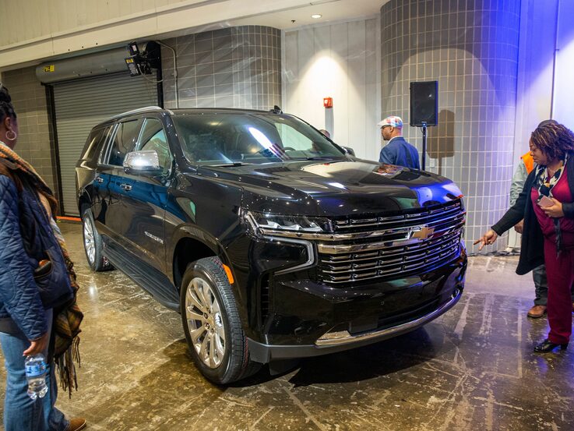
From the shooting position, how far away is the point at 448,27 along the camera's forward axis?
597 cm

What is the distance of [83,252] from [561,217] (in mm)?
6229

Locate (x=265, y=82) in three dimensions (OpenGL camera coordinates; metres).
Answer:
(-0.38, 2.33, -7.79)

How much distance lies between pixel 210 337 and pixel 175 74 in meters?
6.81

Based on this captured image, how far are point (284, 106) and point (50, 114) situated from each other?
6.46 metres

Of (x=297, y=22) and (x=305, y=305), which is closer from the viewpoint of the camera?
(x=305, y=305)

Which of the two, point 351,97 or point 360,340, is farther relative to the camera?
point 351,97

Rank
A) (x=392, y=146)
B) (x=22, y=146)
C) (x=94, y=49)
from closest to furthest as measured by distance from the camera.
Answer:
(x=392, y=146) < (x=94, y=49) < (x=22, y=146)

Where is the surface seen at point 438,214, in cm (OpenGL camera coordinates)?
(93, 0, -273)

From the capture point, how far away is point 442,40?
6.04 m

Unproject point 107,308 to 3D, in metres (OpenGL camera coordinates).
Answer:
(-1.74, -0.89, -4.29)

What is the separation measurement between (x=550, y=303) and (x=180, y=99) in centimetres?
717

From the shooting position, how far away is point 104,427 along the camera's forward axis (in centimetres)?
246

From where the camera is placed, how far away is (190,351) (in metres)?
3.06

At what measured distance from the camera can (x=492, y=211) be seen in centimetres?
631

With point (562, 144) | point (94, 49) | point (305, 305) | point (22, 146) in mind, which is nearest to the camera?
point (305, 305)

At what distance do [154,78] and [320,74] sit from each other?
3.36 meters

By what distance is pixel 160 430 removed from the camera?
7.91 ft

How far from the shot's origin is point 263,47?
25.3 feet

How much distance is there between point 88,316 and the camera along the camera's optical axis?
4.11m

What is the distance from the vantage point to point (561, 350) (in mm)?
3313

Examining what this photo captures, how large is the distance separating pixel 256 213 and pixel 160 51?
23.9ft
